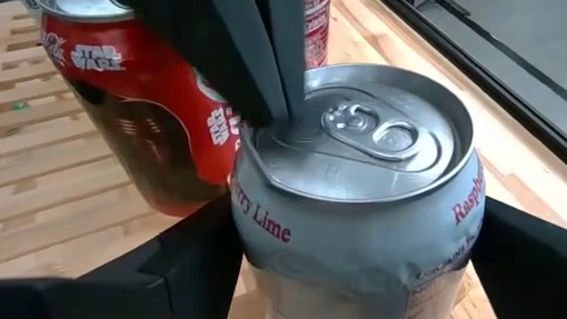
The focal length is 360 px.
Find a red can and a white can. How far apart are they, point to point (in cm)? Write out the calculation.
Red can: pixel (163, 119), depth ≈ 14.3 cm
White can: pixel (357, 186), depth ≈ 7.5 cm
Offset in the image plane ≈ 7.4 cm
Depth offset = 14.3 - 7.5 = 6.8 cm
Distance = √(offset in the image plane² + depth offset²) = √(7.4² + 6.8²) = 10.0 cm
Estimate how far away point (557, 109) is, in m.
1.785
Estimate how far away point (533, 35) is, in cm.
223.1
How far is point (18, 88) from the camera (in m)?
0.272
